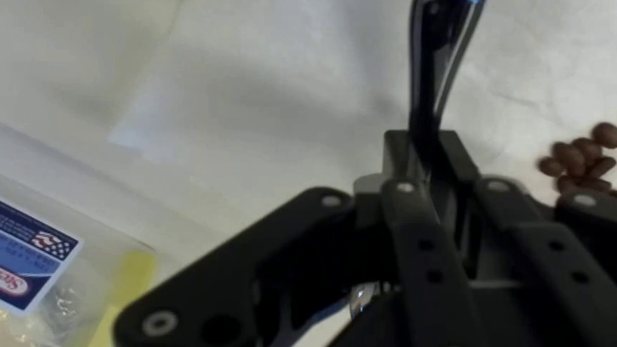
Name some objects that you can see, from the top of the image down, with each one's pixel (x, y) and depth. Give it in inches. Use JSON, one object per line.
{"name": "brown bean", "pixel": [591, 151], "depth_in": 7.2}
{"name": "brown bean", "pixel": [574, 162], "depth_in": 7.3}
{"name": "brown bean", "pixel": [604, 164], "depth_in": 7.3}
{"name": "brown bean", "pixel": [551, 167], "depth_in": 7.5}

